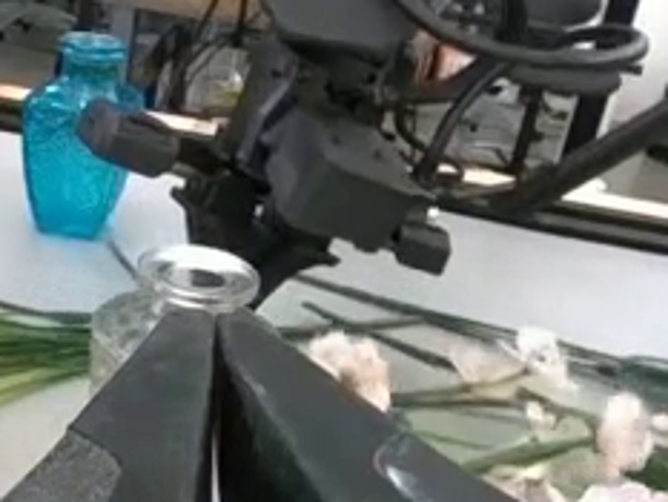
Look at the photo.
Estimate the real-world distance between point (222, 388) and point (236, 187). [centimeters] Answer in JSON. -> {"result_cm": 33.0}
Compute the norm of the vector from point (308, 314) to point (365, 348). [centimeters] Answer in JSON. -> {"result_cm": 13.2}
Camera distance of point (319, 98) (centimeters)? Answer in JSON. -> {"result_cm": 40.6}
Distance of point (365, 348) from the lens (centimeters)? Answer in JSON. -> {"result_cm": 45.1}
